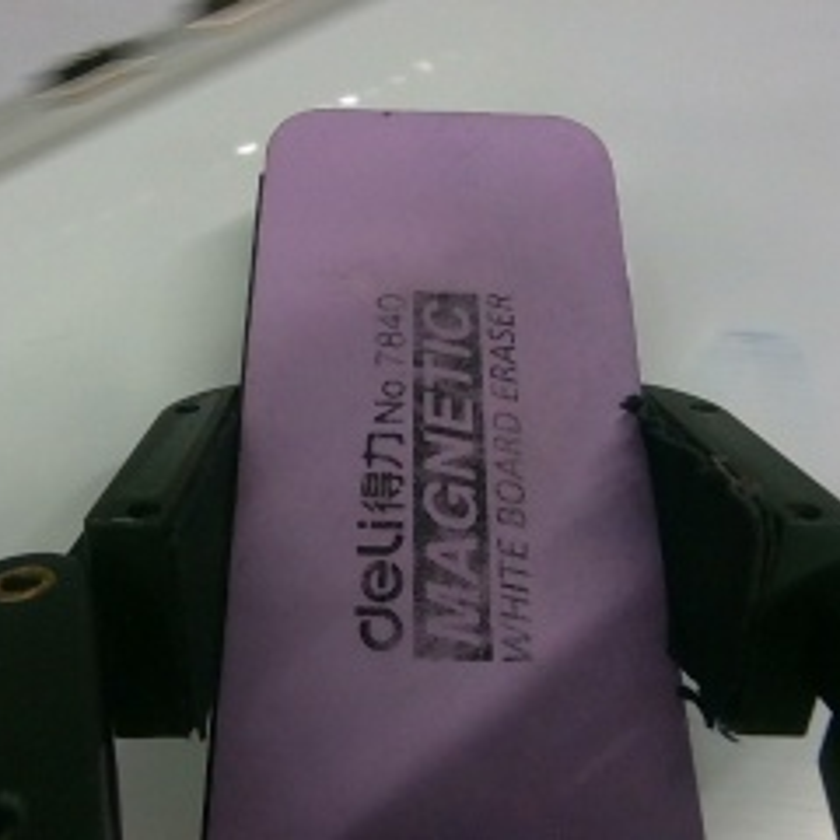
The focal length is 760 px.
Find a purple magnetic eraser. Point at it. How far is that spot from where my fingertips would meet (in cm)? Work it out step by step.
Where the fingertips would meet: at (433, 464), depth ~ 11.2 cm
Purple magnetic eraser: at (449, 680), depth ~ 7.5 cm
Ahead = object depth - fingertip depth = 7.5 - 11.2 = -3.7 cm
Right of the fingertips ~ -0.2 cm
Down from the fingertips ~ 1.9 cm
Total distance = sqrt(ahead**2 + right**2 + down**2) = sqrt((-3.7)**2 + (-0.2)**2 + 1.9**2) = 4.2 cm
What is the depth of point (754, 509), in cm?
6.7
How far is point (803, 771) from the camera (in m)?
0.102
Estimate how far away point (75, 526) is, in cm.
11.9
